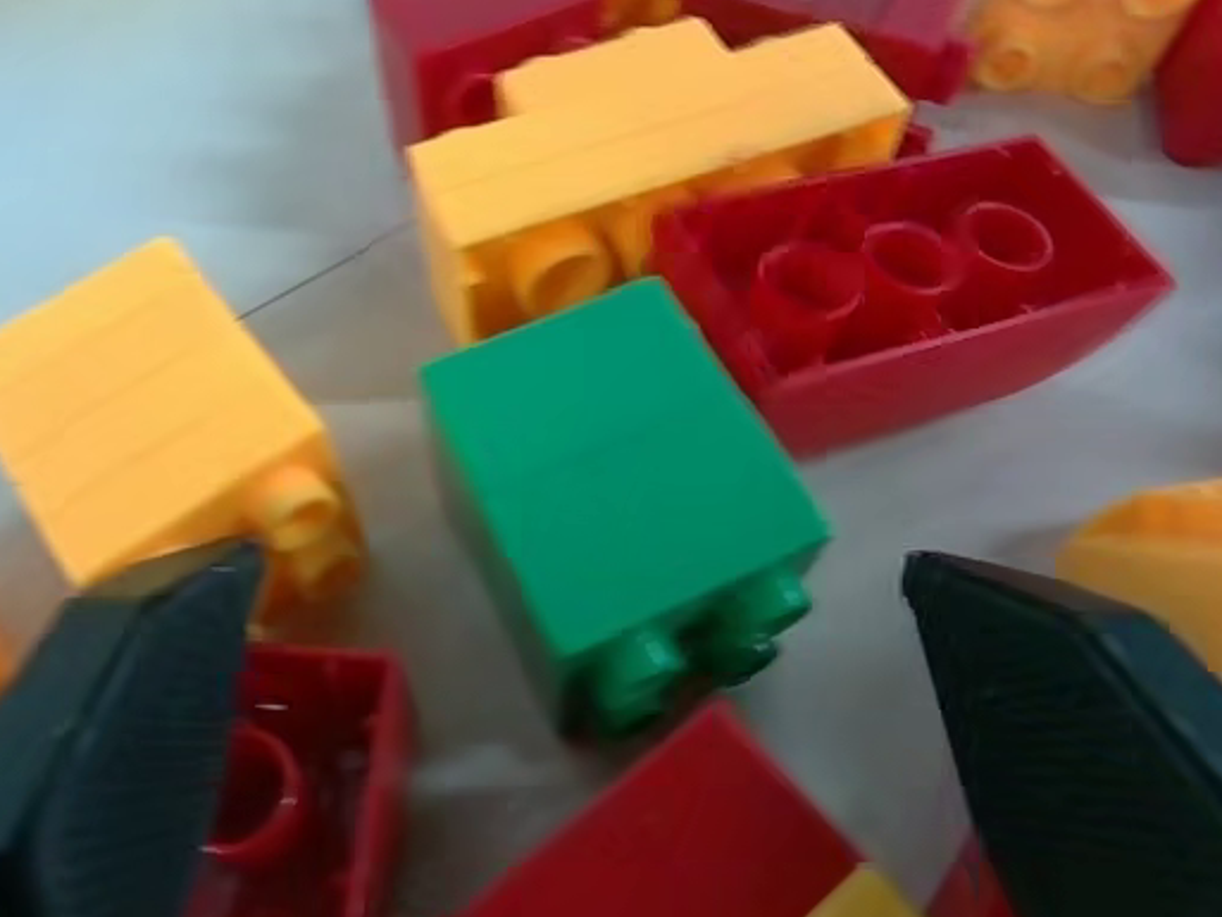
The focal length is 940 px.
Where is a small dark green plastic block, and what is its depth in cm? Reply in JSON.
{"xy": [618, 498], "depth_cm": 9.9}
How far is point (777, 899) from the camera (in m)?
0.085
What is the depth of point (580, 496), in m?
0.099
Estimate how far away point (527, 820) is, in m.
0.109
